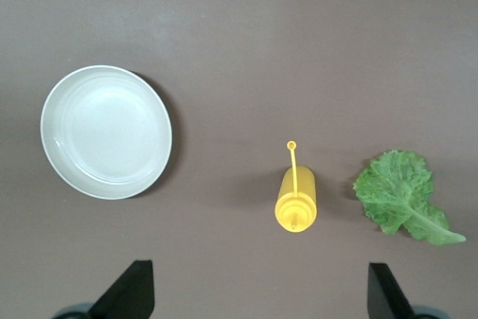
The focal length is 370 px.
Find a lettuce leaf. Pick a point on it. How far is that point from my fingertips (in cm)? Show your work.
Where the fingertips would meet: at (264, 271), depth ≈ 16.4 cm
Lettuce leaf: at (399, 196), depth ≈ 52.6 cm
Forward = object depth − fingertip depth = 52.6 − 16.4 = 36.2 cm
Right of the fingertips ≈ 17.1 cm
Down from the fingertips ≈ 2.4 cm
Distance = √(forward² + right² + down²) = √(36.2² + 17.1² + 2.4²) = 40.1 cm
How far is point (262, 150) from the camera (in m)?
0.550
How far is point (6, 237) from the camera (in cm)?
59.4
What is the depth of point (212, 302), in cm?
59.2
